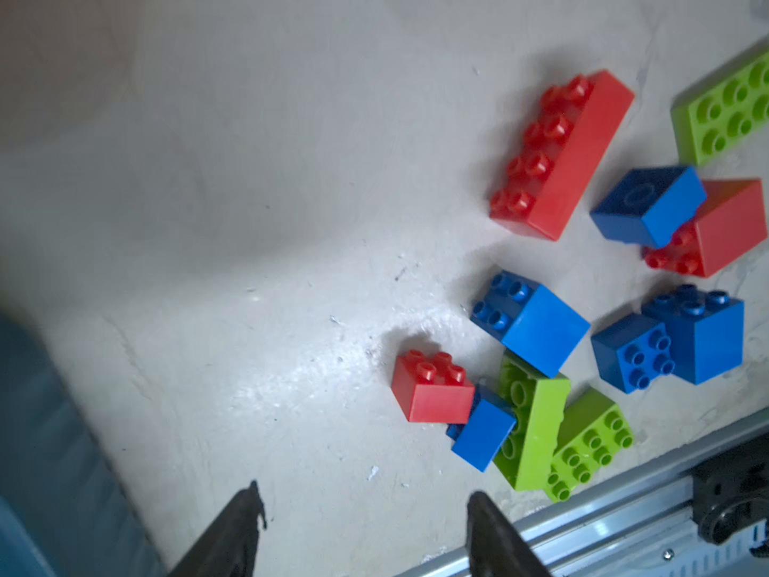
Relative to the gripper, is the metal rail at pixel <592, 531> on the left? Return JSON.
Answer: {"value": false}
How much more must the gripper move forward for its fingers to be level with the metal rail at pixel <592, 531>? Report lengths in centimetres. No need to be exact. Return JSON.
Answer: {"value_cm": 10}
